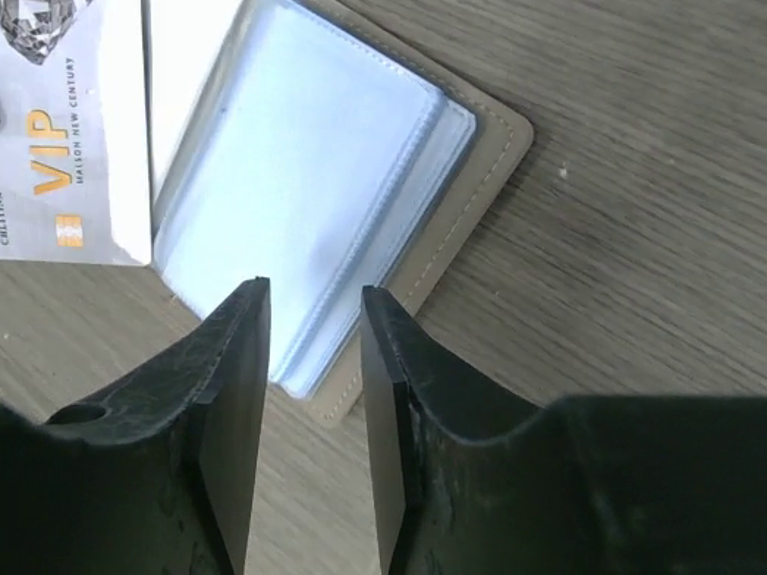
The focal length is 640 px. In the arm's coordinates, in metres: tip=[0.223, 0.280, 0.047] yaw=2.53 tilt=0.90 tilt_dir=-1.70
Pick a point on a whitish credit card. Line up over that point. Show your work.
Whitish credit card: pixel (47, 38)
Going straight down, the gripper lands at: (349, 282)
Error right in the picture ≈ -0.085 m
Error up in the picture ≈ 0.067 m
Picture right, in the arm's axes = (cos(yaw), sin(yaw)) = (cos(2.53), sin(2.53)) = (-0.819, 0.574)
Picture up, in the arm's axes = (-sin(yaw), cos(yaw)) = (-0.574, -0.819)
Move = error right × picture right + error up × picture up = -0.085 × (-0.819, 0.574) + 0.067 × (-0.574, -0.819) = (0.031, -0.104) m
New position = tip + move = (0.223, 0.280) + (0.031, -0.104) = (0.254, 0.176) m
Distance to move = √(0.031² + (-0.104)²) = 0.109 m
Lined up before the move (within 0.02 m)? 0.109 ≥ 0.02, so no
